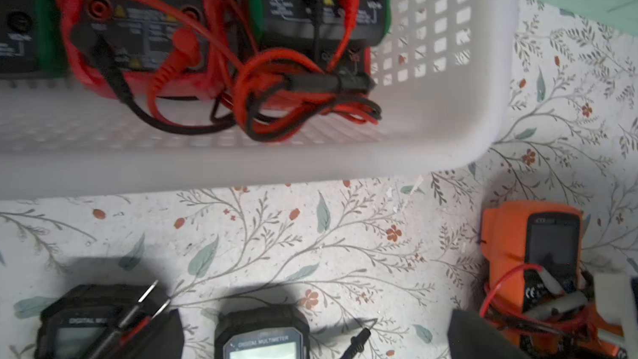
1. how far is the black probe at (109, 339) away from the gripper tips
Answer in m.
0.136
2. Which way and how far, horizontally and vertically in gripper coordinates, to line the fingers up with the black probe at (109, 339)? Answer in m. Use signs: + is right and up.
(-0.113, -0.066)
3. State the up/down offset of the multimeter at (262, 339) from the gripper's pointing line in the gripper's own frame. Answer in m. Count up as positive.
-0.097
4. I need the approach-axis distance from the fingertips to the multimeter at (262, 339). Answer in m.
0.059
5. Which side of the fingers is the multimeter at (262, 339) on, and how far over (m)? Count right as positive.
-0.032
